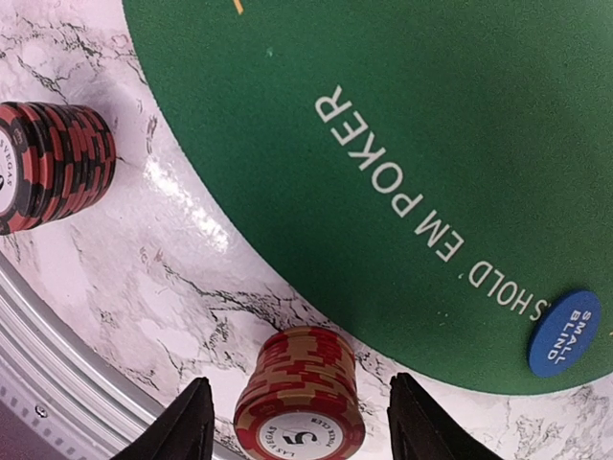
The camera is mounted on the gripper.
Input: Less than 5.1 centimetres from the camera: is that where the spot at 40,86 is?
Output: No.
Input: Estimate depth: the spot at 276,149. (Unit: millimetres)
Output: Approx. 100 millimetres.
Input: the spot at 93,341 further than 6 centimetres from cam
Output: Yes.
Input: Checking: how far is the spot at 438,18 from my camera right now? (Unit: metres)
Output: Approx. 0.087 metres.
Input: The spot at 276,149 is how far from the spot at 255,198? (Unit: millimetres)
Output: Approx. 17 millimetres.
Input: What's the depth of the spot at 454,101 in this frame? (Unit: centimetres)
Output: Approx. 9.5 centimetres.
